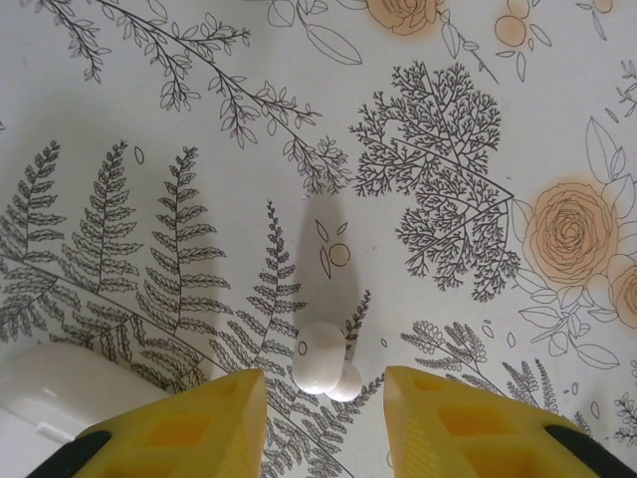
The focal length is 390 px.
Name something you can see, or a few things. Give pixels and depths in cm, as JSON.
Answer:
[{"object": "white rounded shell", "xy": [50, 398], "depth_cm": 9.2}]

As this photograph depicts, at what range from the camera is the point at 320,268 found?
4.98 inches

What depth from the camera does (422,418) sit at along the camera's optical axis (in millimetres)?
66

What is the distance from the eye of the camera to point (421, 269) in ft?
0.438

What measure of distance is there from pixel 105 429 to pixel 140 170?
75 mm

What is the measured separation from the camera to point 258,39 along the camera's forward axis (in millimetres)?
121

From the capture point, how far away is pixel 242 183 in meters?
0.121

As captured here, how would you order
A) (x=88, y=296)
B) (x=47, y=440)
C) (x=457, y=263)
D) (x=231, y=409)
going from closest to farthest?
(x=231, y=409) → (x=47, y=440) → (x=88, y=296) → (x=457, y=263)

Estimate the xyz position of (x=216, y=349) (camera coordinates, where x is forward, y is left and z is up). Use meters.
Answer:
(0.120, 0.033, -0.034)

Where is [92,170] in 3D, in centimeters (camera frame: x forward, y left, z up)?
(11.2, 6.7, 2.0)

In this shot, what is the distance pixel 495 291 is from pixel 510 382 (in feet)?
0.114

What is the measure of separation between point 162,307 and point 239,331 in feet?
0.079

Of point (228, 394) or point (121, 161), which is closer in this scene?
point (228, 394)

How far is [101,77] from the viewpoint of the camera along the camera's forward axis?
0.112 m

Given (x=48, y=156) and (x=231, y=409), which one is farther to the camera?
(x=48, y=156)

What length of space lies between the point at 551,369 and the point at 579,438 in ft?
0.325

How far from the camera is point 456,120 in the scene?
13.5cm

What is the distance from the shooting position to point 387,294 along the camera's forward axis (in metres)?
0.131
